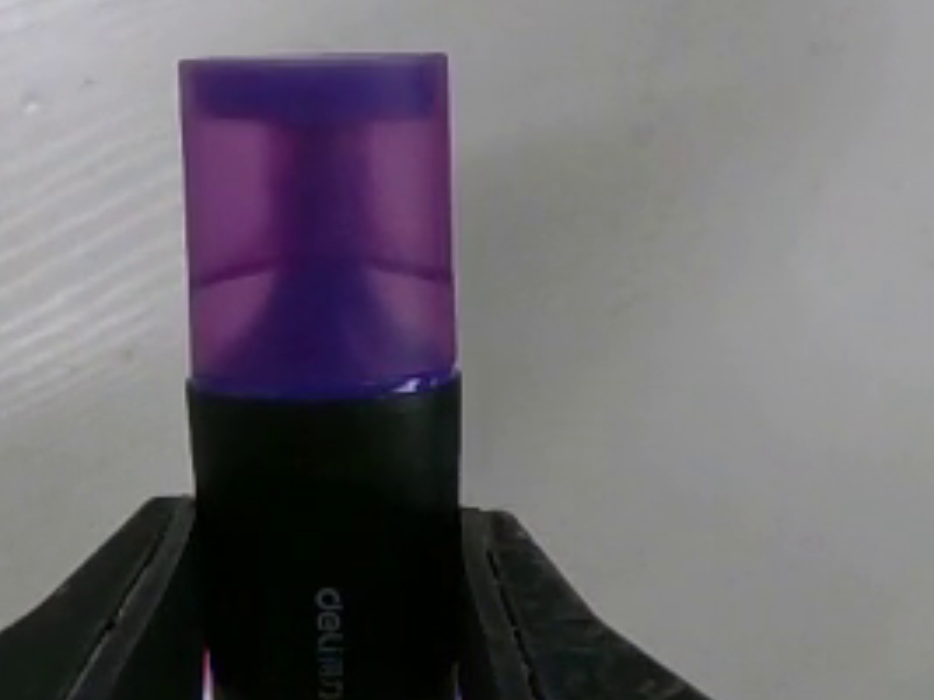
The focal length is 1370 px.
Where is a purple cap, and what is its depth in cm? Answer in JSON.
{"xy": [320, 239], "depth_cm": 12.8}
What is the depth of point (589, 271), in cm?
27.9
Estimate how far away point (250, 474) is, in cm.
13.1
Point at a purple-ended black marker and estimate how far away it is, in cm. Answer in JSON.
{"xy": [327, 414], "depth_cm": 13.0}
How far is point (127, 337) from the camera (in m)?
0.233
